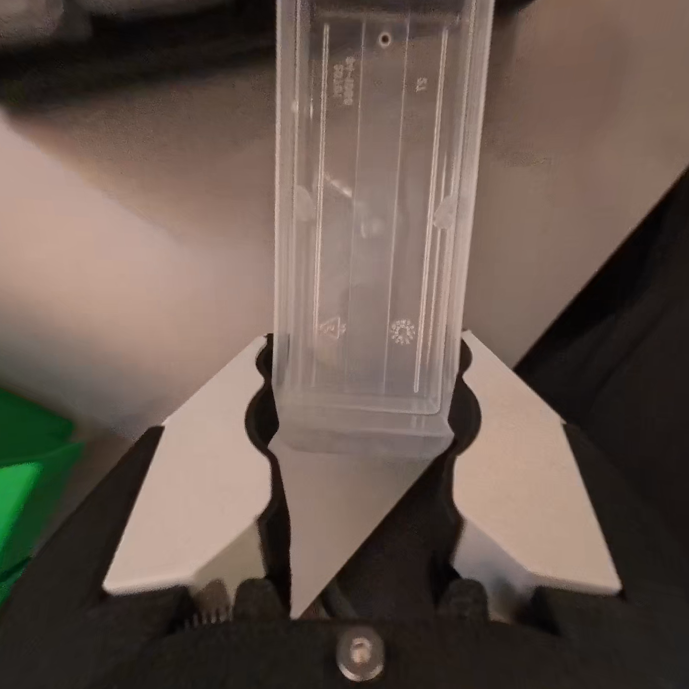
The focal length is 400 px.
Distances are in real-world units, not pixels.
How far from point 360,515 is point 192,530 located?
163mm

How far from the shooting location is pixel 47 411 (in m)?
0.209

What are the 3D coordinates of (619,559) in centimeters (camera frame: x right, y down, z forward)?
(4.4, 3.4, 5.9)

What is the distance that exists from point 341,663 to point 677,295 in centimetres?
25.8

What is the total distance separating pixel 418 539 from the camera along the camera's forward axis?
0.220 meters

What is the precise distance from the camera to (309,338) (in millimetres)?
146

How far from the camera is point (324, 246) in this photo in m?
0.144

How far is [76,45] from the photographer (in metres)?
0.186

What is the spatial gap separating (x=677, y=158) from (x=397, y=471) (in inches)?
8.65

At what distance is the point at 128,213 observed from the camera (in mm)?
207

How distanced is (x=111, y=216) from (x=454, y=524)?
214mm

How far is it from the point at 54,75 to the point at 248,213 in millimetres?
93

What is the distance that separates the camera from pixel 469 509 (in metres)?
0.068

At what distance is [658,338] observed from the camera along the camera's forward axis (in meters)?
0.213

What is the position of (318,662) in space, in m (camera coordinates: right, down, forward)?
(-0.003, 0.038, 0.045)

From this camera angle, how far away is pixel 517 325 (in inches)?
8.28

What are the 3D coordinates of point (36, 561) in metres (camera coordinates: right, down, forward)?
(-0.049, 0.035, 0.063)
